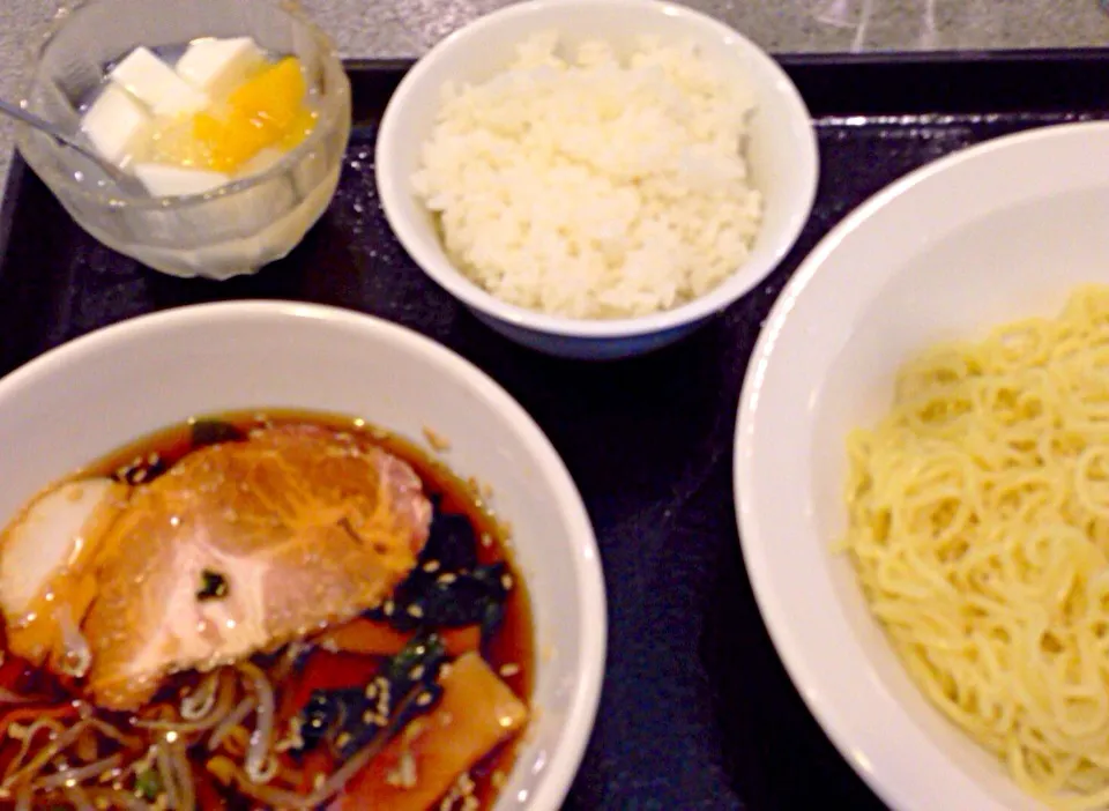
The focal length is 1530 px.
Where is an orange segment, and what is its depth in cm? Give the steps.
Position in the image: (258, 118)
Opposite edges: (207, 153), (305, 83)
Apparent size = sqrt((305 - 207)^2 + (153 - 83)^2) = 120 px
Actual size: about 3.2 cm
Depth = focal length * actual size / apparent size = 1530 * 3.2 / 120 = 40.8 cm
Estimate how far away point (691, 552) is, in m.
0.379
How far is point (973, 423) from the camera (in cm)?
39.1
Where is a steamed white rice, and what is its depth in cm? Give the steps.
Position in the image: (593, 179)
Opposite edges: (412, 179), (745, 179)
Apparent size = 745 - 412 = 333 px
Actual size: about 8.8 cm
Depth = focal length * actual size / apparent size = 1530 * 8.8 / 333 = 40.4 cm
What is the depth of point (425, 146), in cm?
40.8
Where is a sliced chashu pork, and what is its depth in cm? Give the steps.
Position in the image: (250, 555)
Opposite edges: (87, 638), (412, 471)
Apparent size = sqrt((412 - 87)^2 + (638 - 471)^2) = 365 px
Actual size: about 8.6 cm
Depth = focal length * actual size / apparent size = 1530 * 8.6 / 365 = 36.0 cm
